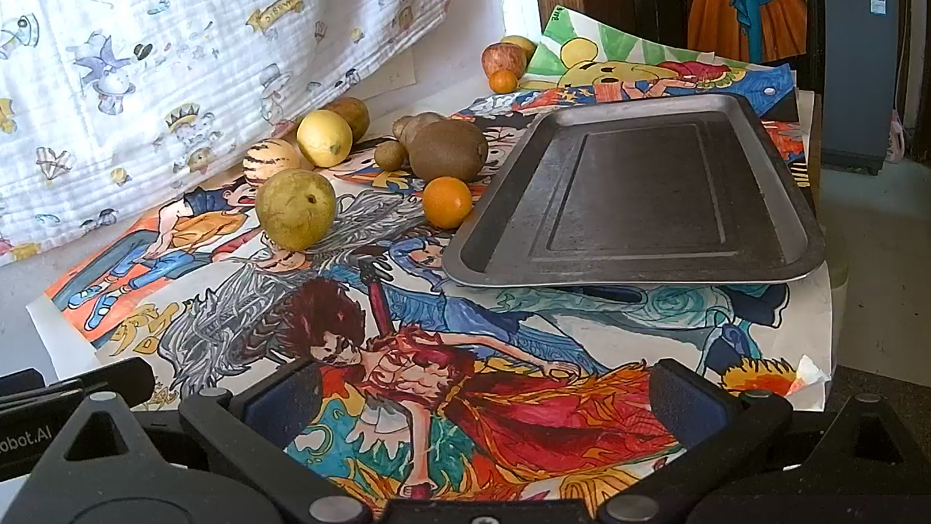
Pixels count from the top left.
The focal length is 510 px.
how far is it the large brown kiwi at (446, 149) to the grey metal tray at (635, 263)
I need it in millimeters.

178 mm

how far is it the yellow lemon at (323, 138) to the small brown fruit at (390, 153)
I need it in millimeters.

75 mm

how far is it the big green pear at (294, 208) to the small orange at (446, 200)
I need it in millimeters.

97 mm

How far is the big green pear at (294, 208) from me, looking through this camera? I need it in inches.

12.0 in

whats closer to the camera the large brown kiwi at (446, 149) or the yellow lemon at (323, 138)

the large brown kiwi

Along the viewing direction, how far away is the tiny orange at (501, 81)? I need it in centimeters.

63.4 cm

